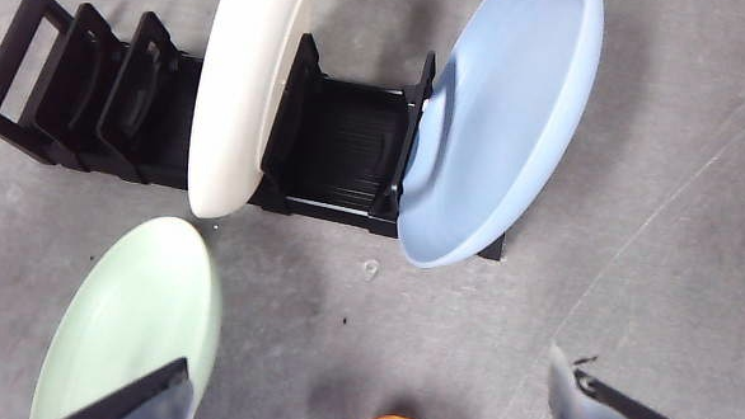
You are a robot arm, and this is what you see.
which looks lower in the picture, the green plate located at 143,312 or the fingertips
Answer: In the picture, the fingertips appear lower than the green plate located at 143,312.
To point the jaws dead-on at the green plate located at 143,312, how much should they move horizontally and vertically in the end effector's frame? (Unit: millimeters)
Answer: Move the gripper 177mm to the left and 122mm down.
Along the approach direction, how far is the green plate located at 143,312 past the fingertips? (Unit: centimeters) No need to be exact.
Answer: 28cm more.
